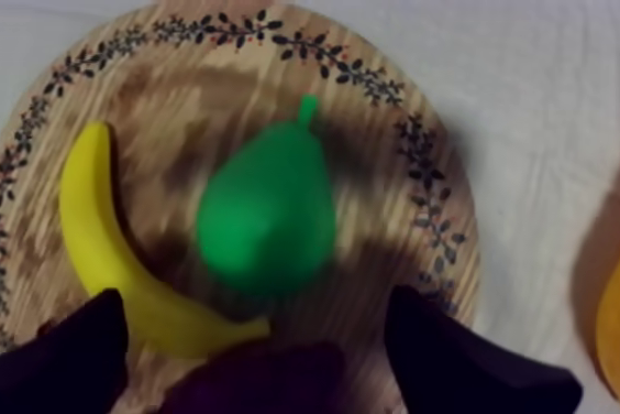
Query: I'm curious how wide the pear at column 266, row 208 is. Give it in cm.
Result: Looks like 6 cm.
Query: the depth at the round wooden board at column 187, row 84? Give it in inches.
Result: It's about 9 in away.
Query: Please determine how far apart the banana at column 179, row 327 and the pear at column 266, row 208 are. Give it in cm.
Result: Looks like 7 cm.
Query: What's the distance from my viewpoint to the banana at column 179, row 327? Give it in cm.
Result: 19 cm, roughly.
